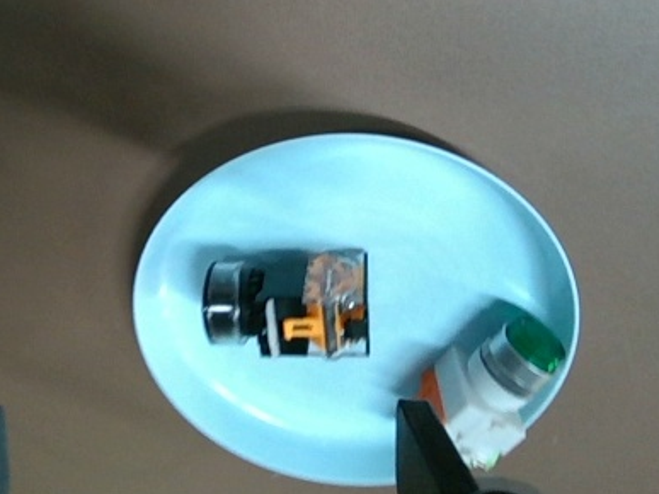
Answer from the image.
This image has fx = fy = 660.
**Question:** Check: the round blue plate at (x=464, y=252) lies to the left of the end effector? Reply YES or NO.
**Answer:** NO

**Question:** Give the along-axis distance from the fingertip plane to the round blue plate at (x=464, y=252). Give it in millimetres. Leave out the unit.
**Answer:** 109

